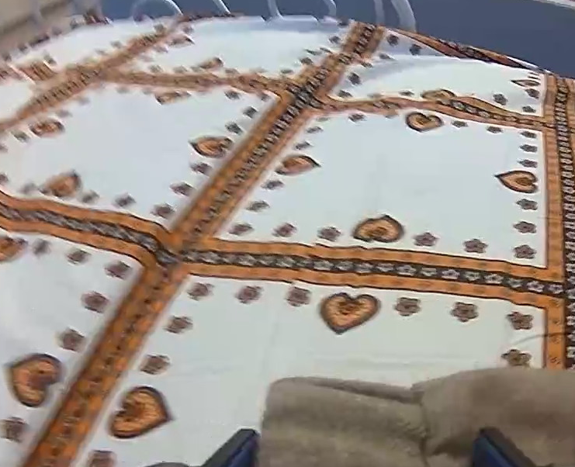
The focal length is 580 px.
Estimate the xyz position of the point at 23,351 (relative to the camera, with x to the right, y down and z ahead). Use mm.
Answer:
(-117, 48, 231)

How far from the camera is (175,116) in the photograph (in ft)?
1.303

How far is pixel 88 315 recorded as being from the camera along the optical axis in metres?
0.250

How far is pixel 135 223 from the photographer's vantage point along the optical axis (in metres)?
0.301

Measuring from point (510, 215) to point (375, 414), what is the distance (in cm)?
19.1

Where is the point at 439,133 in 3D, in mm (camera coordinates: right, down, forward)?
(99, -68, 371)

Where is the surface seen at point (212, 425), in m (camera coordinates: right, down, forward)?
(-0.029, 0.069, 0.202)

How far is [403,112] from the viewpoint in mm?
396

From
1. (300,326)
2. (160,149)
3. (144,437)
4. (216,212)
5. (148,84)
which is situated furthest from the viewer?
(148,84)

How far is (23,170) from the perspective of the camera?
346mm

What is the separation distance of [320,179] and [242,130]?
0.261 feet

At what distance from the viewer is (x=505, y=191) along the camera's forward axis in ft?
1.010

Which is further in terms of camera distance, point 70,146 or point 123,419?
point 70,146

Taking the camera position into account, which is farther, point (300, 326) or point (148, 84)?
point (148, 84)

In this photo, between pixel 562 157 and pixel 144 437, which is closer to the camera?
pixel 144 437

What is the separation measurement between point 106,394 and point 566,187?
0.271 m

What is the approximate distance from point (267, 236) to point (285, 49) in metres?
0.265

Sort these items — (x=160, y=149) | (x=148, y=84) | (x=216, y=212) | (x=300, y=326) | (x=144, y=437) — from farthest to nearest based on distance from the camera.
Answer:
(x=148, y=84), (x=160, y=149), (x=216, y=212), (x=300, y=326), (x=144, y=437)

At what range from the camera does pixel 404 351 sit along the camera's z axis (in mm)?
223

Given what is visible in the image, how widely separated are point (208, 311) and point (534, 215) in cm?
17.5

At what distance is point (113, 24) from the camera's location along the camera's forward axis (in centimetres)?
59.4

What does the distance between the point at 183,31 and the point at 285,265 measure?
1.221 ft

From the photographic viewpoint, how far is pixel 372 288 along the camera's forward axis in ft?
0.825
